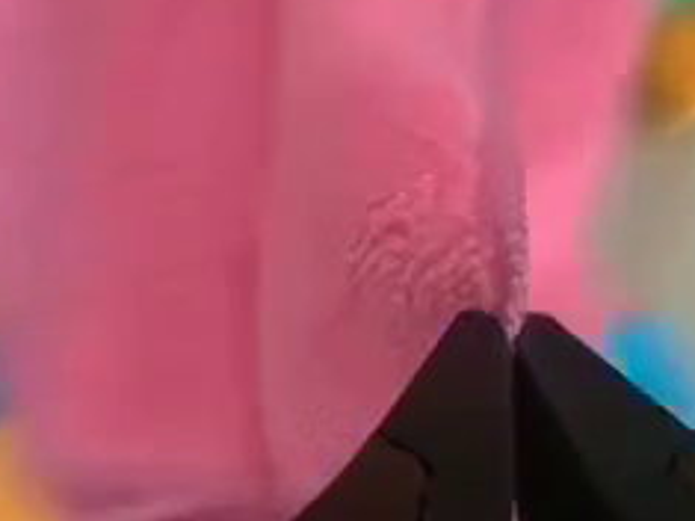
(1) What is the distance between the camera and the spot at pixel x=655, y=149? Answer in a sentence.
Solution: The spot at pixel x=655, y=149 lies at roughly 278 millimeters from the camera.
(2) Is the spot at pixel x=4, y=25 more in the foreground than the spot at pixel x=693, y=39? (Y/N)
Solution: Y.
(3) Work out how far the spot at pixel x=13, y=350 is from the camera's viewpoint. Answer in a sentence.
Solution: The spot at pixel x=13, y=350 has a depth from the camera of 182 millimeters.
